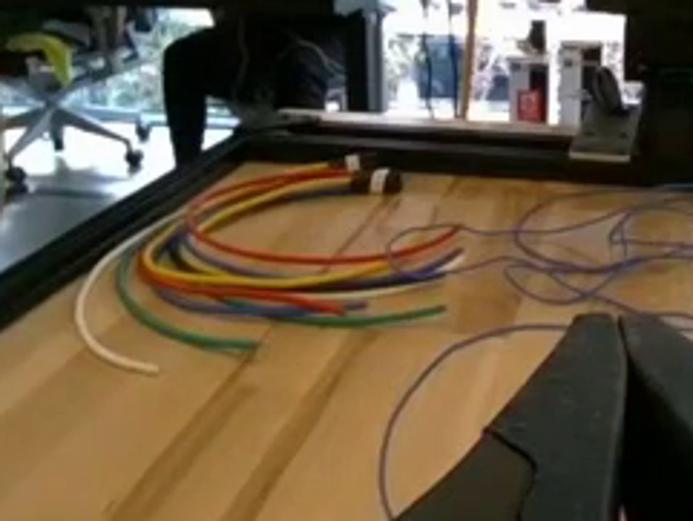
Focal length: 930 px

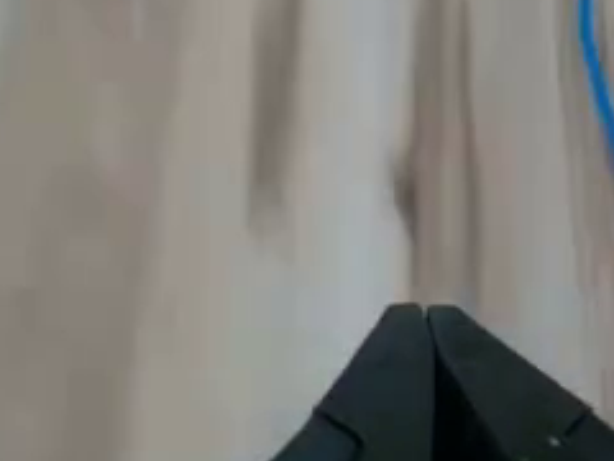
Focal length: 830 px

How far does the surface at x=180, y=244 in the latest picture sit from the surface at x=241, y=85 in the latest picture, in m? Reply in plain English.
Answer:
They're about 0.037 m apart.
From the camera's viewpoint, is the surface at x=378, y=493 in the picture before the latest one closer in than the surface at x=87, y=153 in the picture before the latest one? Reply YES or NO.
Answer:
YES
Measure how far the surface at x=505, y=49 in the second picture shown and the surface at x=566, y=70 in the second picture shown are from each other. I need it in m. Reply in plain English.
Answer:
~0.014 m
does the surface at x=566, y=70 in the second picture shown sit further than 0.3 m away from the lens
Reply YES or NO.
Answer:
NO
